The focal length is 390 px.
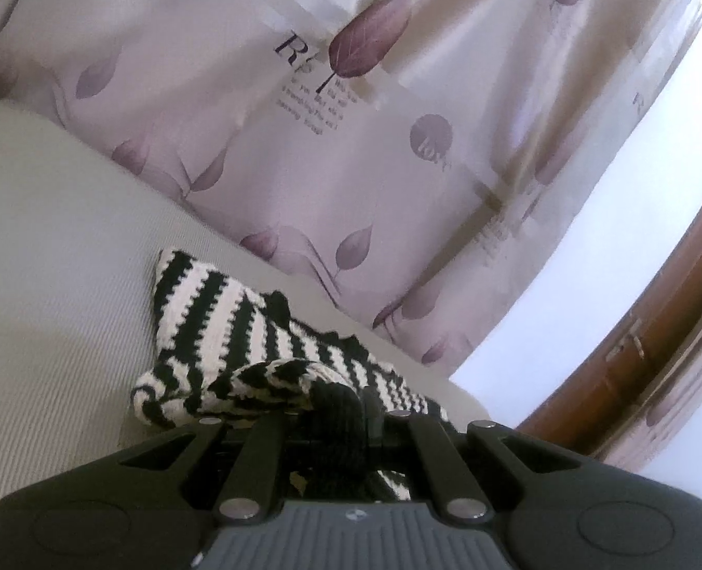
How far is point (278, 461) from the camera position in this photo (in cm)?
7.2

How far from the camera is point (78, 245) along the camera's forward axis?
11.79 inches

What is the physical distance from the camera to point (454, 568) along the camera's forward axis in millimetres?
42

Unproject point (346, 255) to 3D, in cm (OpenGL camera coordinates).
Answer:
(-0.8, 5.1, -66.3)

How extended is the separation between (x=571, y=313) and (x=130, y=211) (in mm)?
967

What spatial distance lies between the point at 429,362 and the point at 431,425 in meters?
0.75

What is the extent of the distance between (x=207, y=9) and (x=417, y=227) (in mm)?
500

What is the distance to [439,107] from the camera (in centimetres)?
56.1

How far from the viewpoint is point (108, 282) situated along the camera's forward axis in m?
0.30

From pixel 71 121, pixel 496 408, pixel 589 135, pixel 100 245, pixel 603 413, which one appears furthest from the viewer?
pixel 603 413

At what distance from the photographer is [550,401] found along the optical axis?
102.5cm

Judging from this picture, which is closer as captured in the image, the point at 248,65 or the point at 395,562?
the point at 395,562

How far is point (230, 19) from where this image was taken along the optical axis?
0.44m

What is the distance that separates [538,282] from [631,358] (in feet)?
2.09

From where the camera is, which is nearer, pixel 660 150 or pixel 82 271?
pixel 82 271

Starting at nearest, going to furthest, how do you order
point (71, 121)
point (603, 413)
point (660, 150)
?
1. point (71, 121)
2. point (660, 150)
3. point (603, 413)

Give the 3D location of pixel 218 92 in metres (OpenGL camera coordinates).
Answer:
(-0.192, 0.281, -0.484)

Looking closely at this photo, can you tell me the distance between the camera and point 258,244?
603 millimetres

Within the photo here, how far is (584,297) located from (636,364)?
51.8cm

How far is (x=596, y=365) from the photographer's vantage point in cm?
100.1

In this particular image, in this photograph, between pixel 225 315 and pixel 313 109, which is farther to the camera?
pixel 313 109

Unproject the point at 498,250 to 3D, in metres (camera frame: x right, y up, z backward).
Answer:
(0.265, 0.063, -0.660)

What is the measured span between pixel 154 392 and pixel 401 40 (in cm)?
51.1
